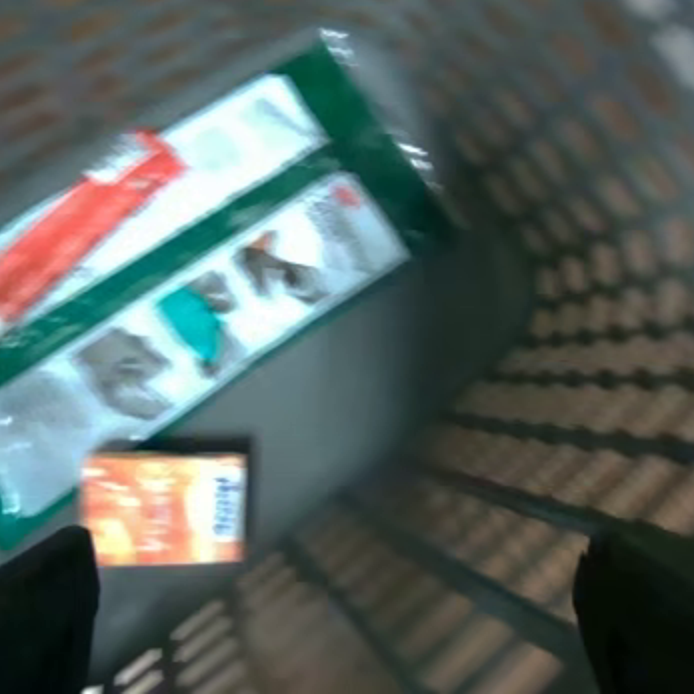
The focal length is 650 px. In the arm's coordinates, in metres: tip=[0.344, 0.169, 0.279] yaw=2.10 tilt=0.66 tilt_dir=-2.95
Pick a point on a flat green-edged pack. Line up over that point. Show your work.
Flat green-edged pack: pixel (139, 305)
Going straight down, the gripper lands at: (211, 474)
Gap right in the picture ≈ -0.039 m
Gap up in the picture ≈ 0.085 m
Picture right, in the arm's axes = (cos(yaw), sin(yaw)) = (cos(2.10), sin(2.10)) = (-0.505, 0.863)
Picture up, in the arm's axes = (-sin(yaw), cos(yaw)) = (-0.863, -0.505)
Move = gap right · picture right + gap up · picture up = -0.039 · (-0.505, 0.863) + 0.085 · (-0.863, -0.505) = (-0.054, -0.077) m
New position = tip + move = (0.344, 0.169) + (-0.054, -0.077) = (0.290, 0.092) m
Distance to move = √((-0.054)² + (-0.077)²) = 0.094 m
Lined up to begin with (within 0.02 m)? 0.094 ≥ 0.02, so no
